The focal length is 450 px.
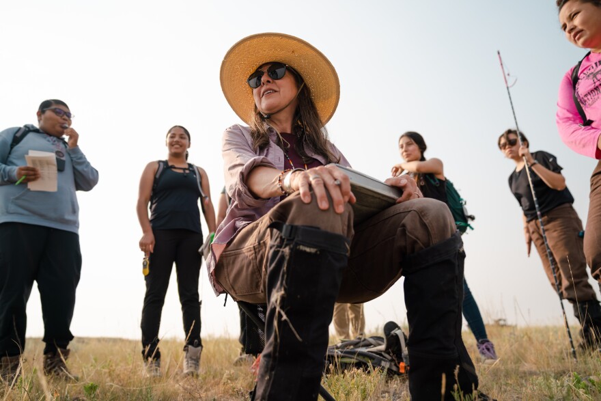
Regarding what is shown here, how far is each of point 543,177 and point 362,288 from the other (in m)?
3.96

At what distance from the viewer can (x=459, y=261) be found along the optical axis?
171 cm

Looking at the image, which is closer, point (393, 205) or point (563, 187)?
point (393, 205)

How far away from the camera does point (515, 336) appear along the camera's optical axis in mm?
6027

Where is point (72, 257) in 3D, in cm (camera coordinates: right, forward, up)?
(-205, 407, -51)

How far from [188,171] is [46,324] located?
2.11m

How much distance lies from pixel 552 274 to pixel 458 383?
3655mm

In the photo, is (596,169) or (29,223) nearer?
(596,169)

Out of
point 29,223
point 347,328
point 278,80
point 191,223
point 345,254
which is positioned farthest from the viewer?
point 347,328

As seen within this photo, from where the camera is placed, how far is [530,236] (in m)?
5.62

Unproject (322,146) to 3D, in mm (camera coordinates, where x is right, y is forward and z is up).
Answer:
(124, 2613, 311)

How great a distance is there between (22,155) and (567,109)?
4.53 m

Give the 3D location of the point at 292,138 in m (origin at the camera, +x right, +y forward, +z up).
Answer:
(-0.05, 2.65, 0.36)

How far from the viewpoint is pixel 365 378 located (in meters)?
2.60

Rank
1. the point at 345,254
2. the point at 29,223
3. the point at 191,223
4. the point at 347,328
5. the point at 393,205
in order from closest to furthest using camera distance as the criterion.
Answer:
the point at 345,254, the point at 393,205, the point at 29,223, the point at 191,223, the point at 347,328

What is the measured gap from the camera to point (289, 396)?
1271mm

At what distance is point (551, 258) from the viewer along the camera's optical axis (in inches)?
188

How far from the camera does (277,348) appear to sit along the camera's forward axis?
1311 mm

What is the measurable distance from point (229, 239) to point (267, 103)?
105cm

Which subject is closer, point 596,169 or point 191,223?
point 596,169

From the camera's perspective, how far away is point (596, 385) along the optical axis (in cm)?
216

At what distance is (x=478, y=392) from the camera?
1668 mm

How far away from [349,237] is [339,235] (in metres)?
0.14
